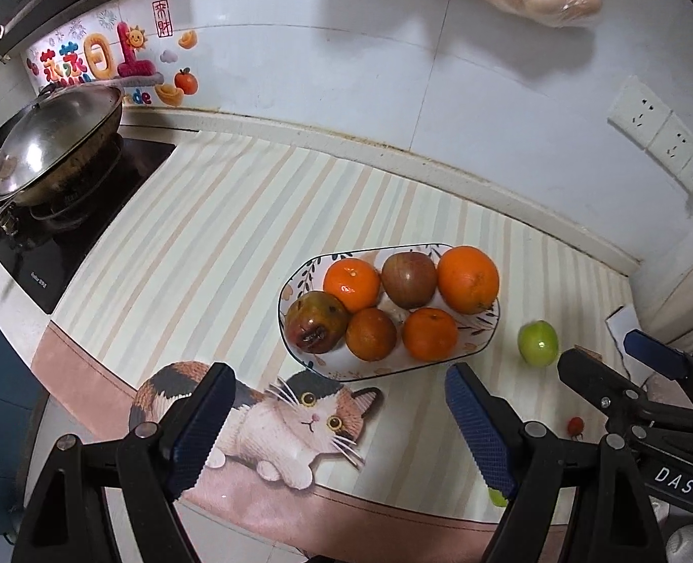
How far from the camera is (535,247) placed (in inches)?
18.55

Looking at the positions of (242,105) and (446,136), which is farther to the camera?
(242,105)

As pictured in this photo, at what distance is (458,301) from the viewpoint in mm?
343

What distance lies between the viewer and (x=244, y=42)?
37.2 cm

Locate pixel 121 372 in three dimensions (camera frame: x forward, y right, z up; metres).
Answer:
(0.310, -0.288, -0.118)

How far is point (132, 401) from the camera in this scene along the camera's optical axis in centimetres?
29.5

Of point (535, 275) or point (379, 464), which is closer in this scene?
point (379, 464)

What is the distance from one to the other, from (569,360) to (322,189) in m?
0.43

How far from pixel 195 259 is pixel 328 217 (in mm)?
203

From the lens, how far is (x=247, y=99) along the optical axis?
477 mm

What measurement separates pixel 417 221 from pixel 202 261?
32.4 centimetres

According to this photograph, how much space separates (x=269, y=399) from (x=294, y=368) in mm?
47

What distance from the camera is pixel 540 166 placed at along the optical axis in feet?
1.33

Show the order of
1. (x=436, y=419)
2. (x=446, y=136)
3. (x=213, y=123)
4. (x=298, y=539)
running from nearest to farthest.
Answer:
1. (x=298, y=539)
2. (x=436, y=419)
3. (x=446, y=136)
4. (x=213, y=123)

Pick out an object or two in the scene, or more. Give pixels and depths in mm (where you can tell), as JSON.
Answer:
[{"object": "lidded wok", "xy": [52, 150]}, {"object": "patterned oval plate", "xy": [480, 338], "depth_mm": 358}, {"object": "tiny red fruit", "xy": [575, 425], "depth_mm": 311}, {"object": "black hob", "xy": [82, 230], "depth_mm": 401}]

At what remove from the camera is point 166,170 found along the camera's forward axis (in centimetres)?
48.3

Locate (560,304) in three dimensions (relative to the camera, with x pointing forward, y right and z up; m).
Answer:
(0.422, 0.350, -0.037)

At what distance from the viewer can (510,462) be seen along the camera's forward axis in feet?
0.21
